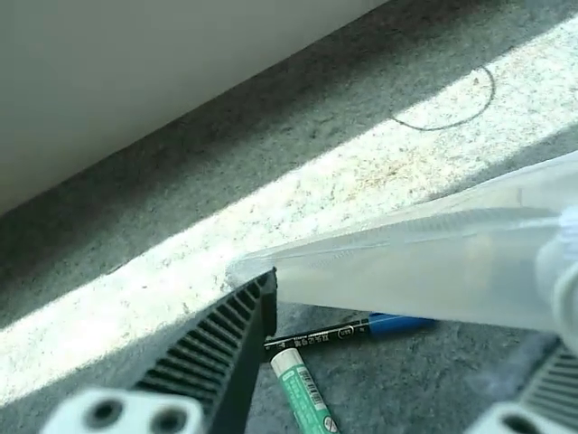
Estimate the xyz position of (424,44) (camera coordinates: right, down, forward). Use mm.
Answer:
(139, -176, 419)

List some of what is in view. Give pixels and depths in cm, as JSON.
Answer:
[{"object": "black pen", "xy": [348, 332], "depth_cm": 27.3}, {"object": "green-and-white marker", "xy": [303, 389], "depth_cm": 26.0}]

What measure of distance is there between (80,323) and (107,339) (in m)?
0.038

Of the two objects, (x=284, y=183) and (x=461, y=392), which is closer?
(x=461, y=392)

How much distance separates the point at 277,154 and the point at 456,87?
0.174 m

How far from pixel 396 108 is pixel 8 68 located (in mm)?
376

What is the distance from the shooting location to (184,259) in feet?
1.175

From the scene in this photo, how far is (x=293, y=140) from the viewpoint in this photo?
40.2 cm

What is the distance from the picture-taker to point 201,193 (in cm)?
40.2

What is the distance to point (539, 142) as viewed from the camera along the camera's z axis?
30.7cm

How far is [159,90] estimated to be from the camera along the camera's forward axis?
46.4 cm

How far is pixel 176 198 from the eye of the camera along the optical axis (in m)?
0.411

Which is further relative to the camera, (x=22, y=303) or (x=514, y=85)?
(x=22, y=303)

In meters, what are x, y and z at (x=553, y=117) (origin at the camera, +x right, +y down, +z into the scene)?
(0.205, -0.077, 0.317)

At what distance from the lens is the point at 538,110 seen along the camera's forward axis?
0.325 m

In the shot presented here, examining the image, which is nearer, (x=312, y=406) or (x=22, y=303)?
(x=312, y=406)

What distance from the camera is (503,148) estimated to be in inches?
12.42

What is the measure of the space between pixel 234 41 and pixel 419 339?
1.198 ft
